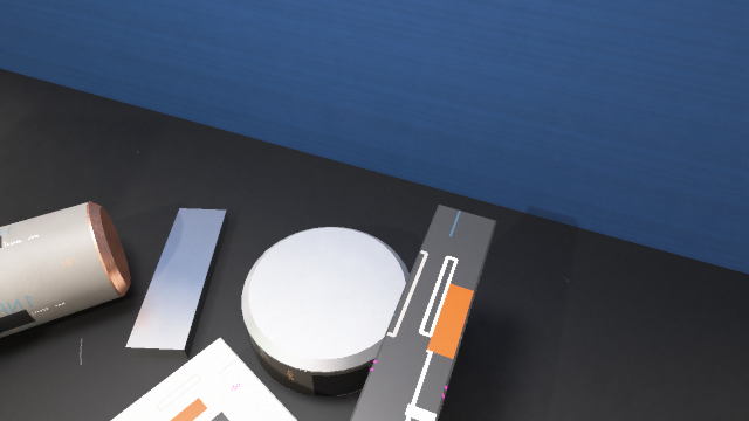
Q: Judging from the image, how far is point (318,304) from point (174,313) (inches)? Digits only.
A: 3.2
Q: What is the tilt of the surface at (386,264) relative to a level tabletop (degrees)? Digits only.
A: 0
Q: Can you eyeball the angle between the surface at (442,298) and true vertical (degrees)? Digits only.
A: 90
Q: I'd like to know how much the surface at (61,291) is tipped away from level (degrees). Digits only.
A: 74
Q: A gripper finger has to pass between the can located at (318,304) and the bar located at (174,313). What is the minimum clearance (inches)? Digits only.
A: 1.1
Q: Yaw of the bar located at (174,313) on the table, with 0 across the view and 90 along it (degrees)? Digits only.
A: 88
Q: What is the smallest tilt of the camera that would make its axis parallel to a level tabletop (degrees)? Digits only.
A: 47
